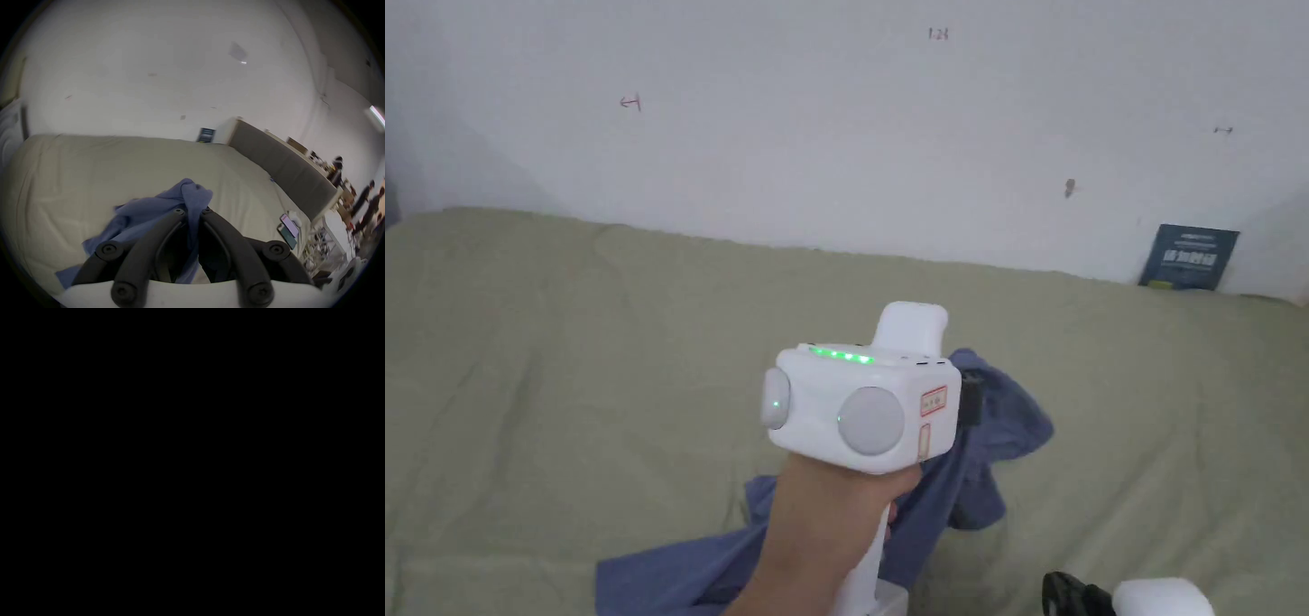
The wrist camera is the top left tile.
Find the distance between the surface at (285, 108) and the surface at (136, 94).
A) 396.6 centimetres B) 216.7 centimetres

B

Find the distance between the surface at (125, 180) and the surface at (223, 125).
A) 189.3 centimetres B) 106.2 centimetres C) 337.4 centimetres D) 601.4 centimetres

B

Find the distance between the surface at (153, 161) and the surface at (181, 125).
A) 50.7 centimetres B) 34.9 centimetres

A

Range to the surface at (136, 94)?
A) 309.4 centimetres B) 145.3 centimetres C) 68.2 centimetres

C

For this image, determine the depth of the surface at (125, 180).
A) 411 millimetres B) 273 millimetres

A

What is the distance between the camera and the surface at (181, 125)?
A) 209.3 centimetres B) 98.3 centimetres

B

